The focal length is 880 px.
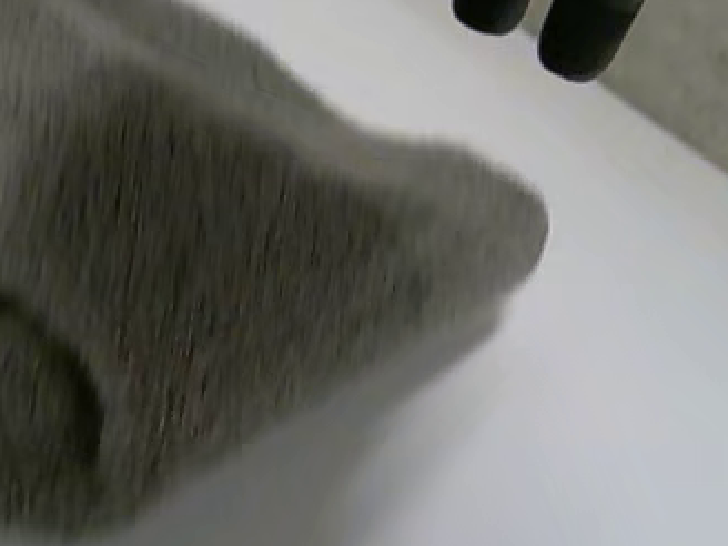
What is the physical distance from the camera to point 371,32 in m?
0.54

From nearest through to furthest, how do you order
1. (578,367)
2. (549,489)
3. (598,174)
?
(549,489) → (578,367) → (598,174)

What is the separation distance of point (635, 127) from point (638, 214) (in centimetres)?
15.6

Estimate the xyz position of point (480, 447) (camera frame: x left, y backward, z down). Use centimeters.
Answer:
(-3.6, -28.9, 5.6)

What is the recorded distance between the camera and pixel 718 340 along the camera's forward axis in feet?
1.42

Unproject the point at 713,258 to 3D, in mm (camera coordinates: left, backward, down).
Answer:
(-191, -517, -8)

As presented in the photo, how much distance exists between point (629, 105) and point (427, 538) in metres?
0.51

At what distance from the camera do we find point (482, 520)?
266mm

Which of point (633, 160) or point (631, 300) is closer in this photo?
point (631, 300)

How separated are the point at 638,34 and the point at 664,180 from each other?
145mm

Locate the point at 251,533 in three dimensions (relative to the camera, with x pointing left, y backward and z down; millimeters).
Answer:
(29, -223, 67)

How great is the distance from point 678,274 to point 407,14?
0.25 metres

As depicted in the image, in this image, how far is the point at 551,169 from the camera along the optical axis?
1.638ft

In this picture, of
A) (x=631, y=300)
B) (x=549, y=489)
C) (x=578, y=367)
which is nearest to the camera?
(x=549, y=489)

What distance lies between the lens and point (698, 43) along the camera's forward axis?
0.66 meters

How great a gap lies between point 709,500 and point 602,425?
0.04m

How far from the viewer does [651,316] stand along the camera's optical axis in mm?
415

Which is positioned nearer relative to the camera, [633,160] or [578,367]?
[578,367]

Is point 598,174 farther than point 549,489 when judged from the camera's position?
Yes

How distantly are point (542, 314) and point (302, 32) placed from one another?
22.3cm

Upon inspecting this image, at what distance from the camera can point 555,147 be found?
0.53m

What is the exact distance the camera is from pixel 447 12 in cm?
64.1

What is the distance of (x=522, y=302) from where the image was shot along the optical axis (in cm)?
36.5
